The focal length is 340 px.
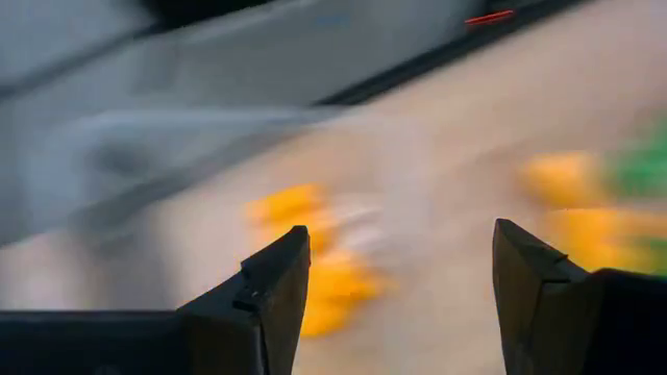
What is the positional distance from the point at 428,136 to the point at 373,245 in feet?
0.442

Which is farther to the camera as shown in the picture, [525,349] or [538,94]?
[538,94]

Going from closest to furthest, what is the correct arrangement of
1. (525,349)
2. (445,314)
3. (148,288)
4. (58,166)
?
(525,349)
(445,314)
(148,288)
(58,166)

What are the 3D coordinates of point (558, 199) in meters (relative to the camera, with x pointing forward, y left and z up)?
(0.331, -0.219, -0.009)

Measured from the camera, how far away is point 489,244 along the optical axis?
1.129 feet

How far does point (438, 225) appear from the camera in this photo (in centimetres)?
35.4

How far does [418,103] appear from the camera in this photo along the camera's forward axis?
384 millimetres

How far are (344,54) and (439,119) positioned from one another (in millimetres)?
140

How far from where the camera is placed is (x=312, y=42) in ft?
1.383

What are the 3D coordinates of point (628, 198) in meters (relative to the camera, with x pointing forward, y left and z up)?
(0.339, -0.298, -0.008)

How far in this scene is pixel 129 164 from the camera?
0.406 metres

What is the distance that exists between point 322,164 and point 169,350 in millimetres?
348

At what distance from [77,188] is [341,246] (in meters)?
0.335

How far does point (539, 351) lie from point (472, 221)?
0.984 ft

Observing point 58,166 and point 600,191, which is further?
point 58,166

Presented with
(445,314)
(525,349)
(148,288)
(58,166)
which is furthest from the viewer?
(58,166)

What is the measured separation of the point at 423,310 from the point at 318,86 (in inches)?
10.90

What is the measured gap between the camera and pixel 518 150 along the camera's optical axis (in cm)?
36.1

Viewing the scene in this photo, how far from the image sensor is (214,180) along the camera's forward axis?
1.288 ft

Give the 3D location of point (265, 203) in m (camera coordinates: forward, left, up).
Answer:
(0.328, 0.069, -0.013)

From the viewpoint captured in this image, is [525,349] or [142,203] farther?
[142,203]

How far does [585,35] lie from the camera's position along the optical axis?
0.381 meters

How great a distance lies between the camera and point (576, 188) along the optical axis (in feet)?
1.040
